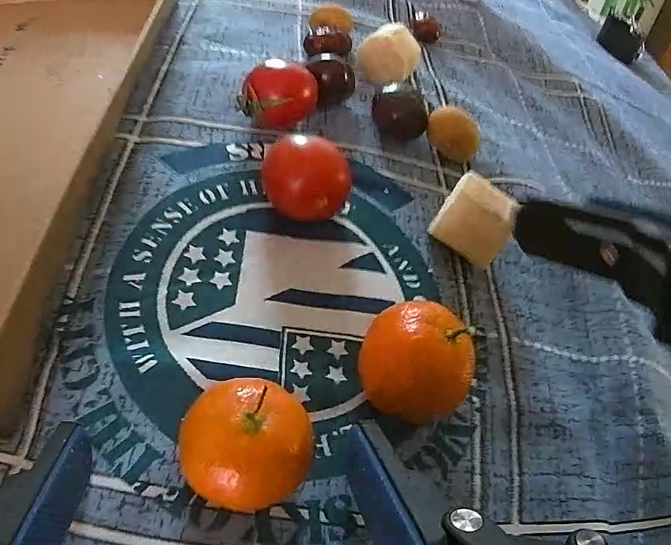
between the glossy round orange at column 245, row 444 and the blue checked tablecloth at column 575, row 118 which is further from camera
The blue checked tablecloth
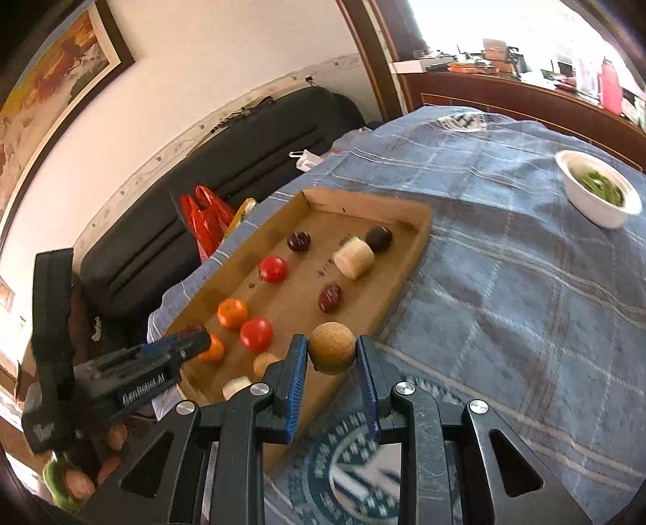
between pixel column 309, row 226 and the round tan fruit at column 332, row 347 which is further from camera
Pixel column 309, row 226
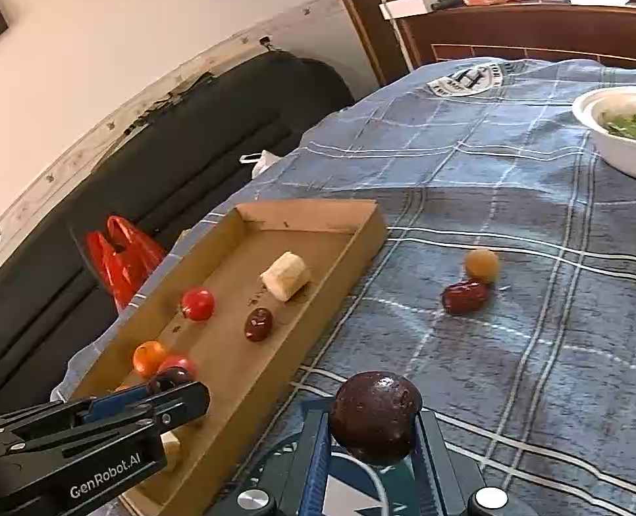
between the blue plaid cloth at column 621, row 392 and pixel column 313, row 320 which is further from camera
Pixel column 313, row 320
